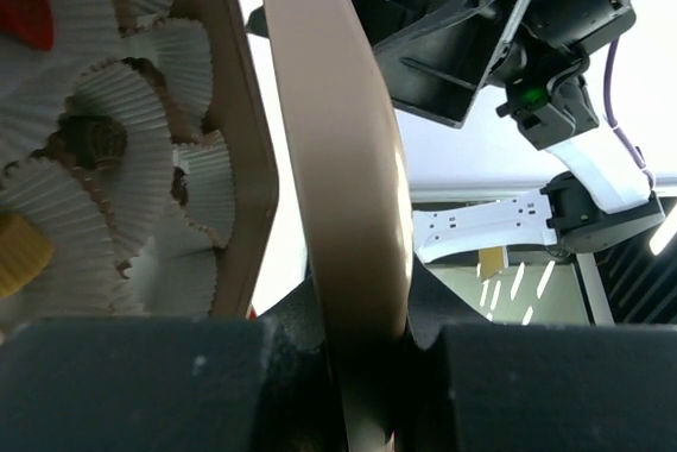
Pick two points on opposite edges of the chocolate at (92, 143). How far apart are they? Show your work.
True size: about 2.1 cm
Endpoints: (92, 117), (92, 170)
Size in the image = 170 - 117 = 53 px
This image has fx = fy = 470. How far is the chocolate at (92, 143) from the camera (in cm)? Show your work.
Depth = focal length * true size / size in the image = 470 * 2.1 / 53 = 18.6 cm
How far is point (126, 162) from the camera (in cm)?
19.9
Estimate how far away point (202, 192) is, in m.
0.28
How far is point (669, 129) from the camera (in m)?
0.91
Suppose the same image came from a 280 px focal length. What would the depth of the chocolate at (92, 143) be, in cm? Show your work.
Depth = focal length * true size / size in the image = 280 * 2.1 / 53 = 11.1 cm
